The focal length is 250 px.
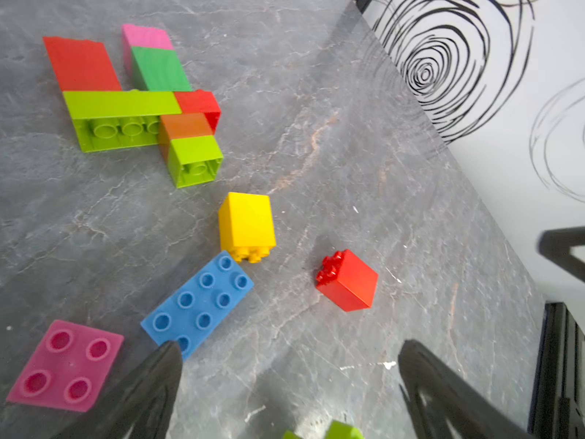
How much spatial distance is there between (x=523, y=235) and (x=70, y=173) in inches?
27.50

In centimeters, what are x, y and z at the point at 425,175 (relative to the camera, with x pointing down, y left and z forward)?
(-6.7, -21.7, 40.6)

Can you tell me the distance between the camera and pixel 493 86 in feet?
1.53

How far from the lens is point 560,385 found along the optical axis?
1.214 ft

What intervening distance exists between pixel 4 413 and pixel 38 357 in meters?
0.03

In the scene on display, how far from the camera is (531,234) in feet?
1.61

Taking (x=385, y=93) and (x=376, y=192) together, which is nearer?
(x=376, y=192)

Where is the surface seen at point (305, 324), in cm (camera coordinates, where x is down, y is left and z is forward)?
(8.2, -1.1, 20.5)

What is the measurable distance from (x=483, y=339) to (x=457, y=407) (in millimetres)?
342

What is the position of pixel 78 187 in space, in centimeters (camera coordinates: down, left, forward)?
(-2.0, 13.9, 16.0)

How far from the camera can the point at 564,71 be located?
40.2 centimetres

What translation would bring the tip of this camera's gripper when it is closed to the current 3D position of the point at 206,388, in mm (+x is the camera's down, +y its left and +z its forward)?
(50, 54, 61)

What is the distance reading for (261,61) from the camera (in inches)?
11.85

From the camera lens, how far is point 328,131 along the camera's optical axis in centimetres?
31.8

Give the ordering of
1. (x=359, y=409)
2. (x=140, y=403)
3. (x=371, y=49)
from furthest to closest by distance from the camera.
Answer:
(x=371, y=49) > (x=359, y=409) > (x=140, y=403)

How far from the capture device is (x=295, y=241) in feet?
0.76

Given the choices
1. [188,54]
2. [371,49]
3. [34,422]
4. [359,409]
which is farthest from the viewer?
[371,49]

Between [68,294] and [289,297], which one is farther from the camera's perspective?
[289,297]

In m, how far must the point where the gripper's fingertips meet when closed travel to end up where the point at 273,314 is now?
0.10

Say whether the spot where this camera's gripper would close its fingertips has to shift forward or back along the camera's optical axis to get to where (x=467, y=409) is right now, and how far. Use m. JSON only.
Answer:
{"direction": "back", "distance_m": 0.033}

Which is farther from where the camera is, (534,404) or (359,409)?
(534,404)

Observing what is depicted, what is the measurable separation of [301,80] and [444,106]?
14.67 inches

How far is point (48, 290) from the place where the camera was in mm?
135

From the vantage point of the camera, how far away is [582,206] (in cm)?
43.2

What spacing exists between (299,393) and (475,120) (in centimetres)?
56.9

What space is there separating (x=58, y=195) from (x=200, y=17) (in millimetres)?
237

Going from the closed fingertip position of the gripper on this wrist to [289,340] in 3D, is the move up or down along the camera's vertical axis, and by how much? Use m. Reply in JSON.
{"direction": "down", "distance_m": 0.038}
